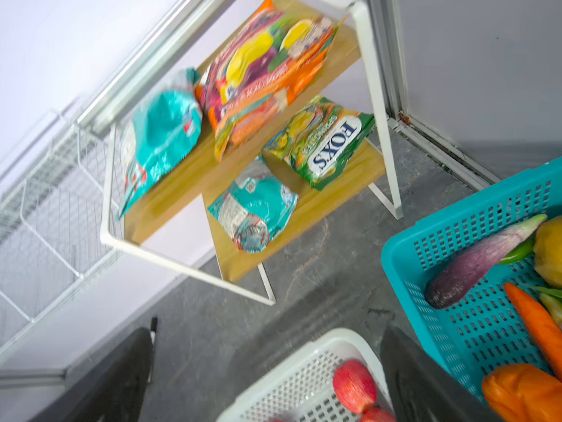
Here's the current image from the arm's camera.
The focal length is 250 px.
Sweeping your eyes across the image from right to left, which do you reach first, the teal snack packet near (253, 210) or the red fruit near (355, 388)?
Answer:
The red fruit.
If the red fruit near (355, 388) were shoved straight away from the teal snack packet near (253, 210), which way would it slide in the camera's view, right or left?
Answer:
Right.
